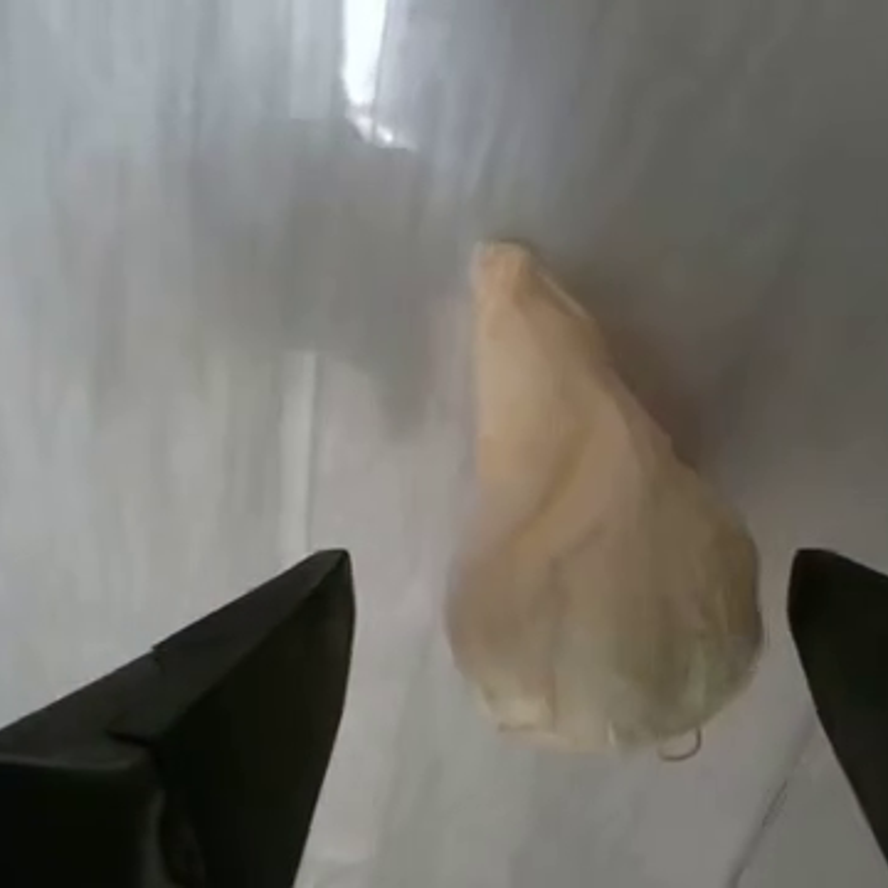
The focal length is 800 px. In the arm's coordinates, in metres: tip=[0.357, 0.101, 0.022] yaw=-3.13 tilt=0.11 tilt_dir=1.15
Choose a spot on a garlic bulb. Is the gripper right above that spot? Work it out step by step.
Garlic bulb: at (595, 556)
Where the gripper would land: (572, 590)
Gap right in the picture ≈ 0.003 m
Gap up in the picture ≈ 0.004 m
Picture right, in the arm's axes = (cos(yaw), sin(yaw)) = (cos(-3.13), sin(-3.13)) = (-1.000, -0.012)
Picture up, in the arm's axes = (-sin(yaw), cos(yaw)) = (0.012, -1.000)
Move = gap right * picture right + gap up * picture up = 0.003 * (-1.000, -0.012) + 0.004 * (0.012, -1.000) = (-0.003, -0.004) m
Goal = tip + move = (0.357, 0.101) + (-0.003, -0.004) = (0.354, 0.097) m
Distance to move = sqrt((-0.003)^2 + (-0.004)^2) = 0.005 m
Lined up (within 0.02 m)? 0.005 < 0.02, so yes
